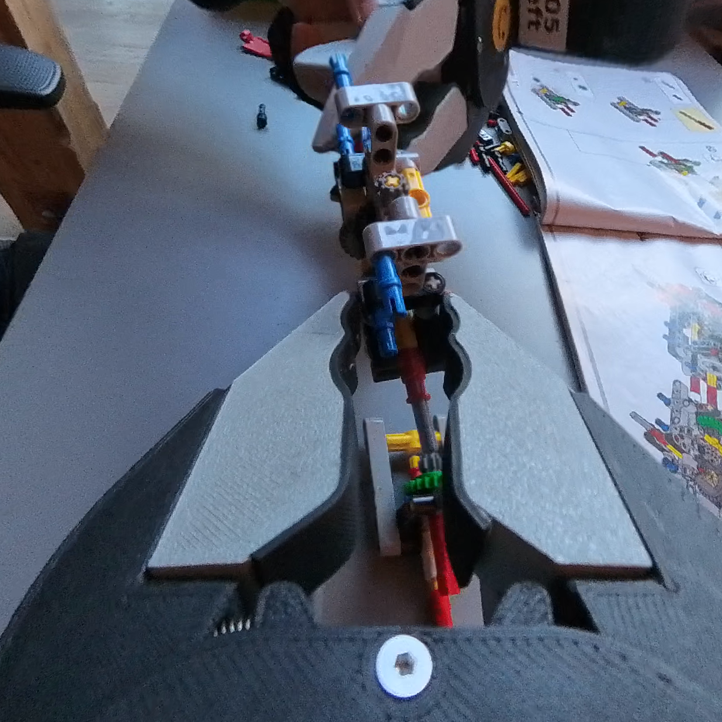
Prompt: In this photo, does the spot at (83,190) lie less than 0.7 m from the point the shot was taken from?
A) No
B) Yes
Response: B

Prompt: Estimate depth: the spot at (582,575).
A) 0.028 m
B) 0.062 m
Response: B

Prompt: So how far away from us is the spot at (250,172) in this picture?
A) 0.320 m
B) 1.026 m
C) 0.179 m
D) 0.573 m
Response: A

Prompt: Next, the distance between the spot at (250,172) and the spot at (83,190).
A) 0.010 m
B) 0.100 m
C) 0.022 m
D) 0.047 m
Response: B

